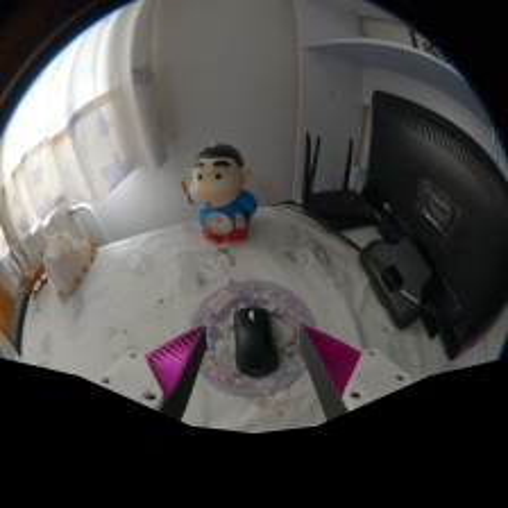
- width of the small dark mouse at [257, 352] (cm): 5.6
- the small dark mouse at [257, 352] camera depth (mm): 273
